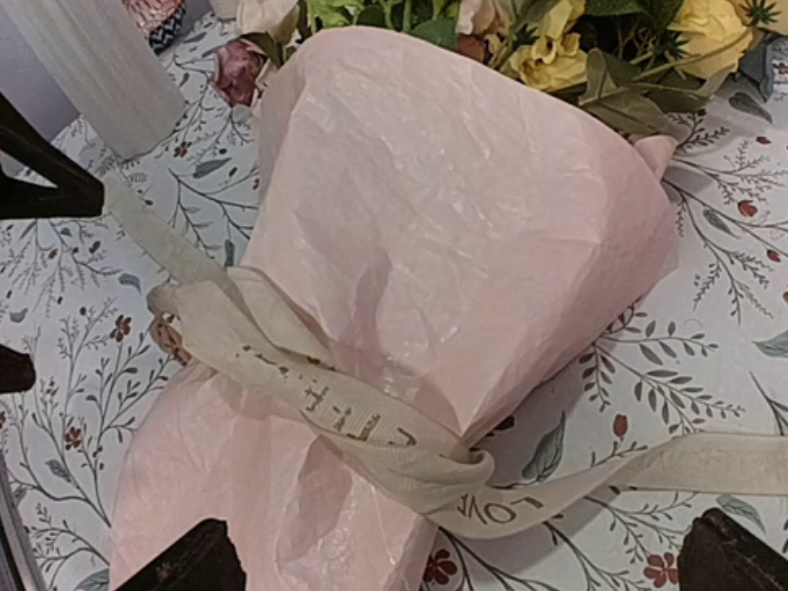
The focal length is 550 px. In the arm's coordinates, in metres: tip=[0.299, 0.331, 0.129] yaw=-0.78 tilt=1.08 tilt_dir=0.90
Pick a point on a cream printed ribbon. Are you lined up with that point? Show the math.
Cream printed ribbon: at (406, 451)
Spot straight below the gripper: (527, 582)
Gap right in the image: about -0.022 m
Gap up in the image: about 0.032 m
Image right, in the arm's axes = (cos(yaw), sin(yaw)) = (cos(-0.78), sin(-0.78)) = (0.711, -0.703)
Image up, in the arm's axes = (-sin(yaw), cos(yaw)) = (0.703, 0.711)
Move = gap right * image right + gap up * image up = -0.022 * (0.711, -0.703) + 0.032 * (0.703, 0.711) = (0.007, 0.038) m
Target = tip + move = (0.299, 0.331) + (0.007, 0.038) = (0.306, 0.369) m
Length of the move = sqrt(0.007^2 + 0.038^2) = 0.039 m
Lined up (within 0.02 m)? 0.039 >= 0.02, so no
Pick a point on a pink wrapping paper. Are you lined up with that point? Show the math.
Pink wrapping paper: at (456, 227)
Spot straight below the gripper: (527, 582)
Gap right in the image: about -0.010 m
Gap up in the image: about 0.122 m
Image right, in the arm's axes = (cos(yaw), sin(yaw)) = (cos(-0.78), sin(-0.78)) = (0.711, -0.703)
Image up, in the arm's axes = (-sin(yaw), cos(yaw)) = (0.703, 0.711)
Move = gap right * image right + gap up * image up = -0.010 * (0.711, -0.703) + 0.122 * (0.703, 0.711) = (0.079, 0.094) m
Target = tip + move = (0.299, 0.331) + (0.079, 0.094) = (0.378, 0.425) m
Length of the move = sqrt(0.079^2 + 0.094^2) = 0.123 m
Lined up (within 0.02 m)? 0.123 >= 0.02, so no
